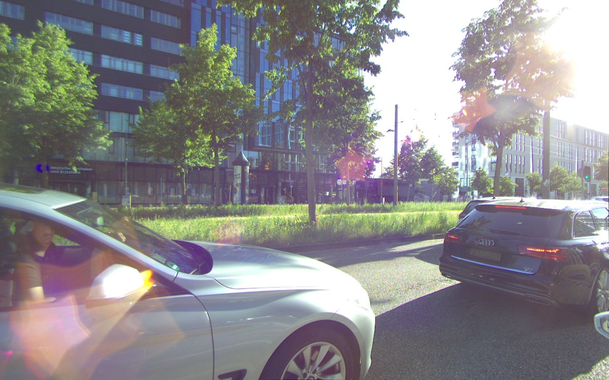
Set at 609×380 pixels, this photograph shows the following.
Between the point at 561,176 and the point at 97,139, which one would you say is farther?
the point at 561,176

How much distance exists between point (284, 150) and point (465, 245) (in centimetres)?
4720

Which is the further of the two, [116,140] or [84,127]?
[116,140]

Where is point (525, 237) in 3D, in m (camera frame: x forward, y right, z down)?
(3.79, 2.66, 0.52)

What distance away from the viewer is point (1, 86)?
1346 cm

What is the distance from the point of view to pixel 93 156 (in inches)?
1448

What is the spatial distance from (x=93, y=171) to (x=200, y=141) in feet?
62.6

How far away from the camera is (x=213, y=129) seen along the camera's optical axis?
19476mm

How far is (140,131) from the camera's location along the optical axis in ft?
92.6

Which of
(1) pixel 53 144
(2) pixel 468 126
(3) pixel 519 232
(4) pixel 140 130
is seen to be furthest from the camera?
(4) pixel 140 130

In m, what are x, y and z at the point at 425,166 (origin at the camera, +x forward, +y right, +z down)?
(28.09, 10.68, -2.23)

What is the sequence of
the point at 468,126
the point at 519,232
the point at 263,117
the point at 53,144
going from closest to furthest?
the point at 519,232, the point at 263,117, the point at 468,126, the point at 53,144

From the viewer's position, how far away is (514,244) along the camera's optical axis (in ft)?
12.5

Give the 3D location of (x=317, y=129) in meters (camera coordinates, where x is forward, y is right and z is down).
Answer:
(21.39, 0.76, -4.17)

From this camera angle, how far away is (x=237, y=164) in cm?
2922

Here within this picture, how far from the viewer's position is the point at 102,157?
122 ft

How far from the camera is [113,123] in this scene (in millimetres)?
37845

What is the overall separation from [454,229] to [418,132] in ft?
138

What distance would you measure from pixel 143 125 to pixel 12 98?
11.4m

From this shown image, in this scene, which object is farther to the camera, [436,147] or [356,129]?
[436,147]

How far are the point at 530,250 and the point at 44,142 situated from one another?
28911 millimetres

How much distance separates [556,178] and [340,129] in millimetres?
66572

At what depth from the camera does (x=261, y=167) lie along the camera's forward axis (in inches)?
1855
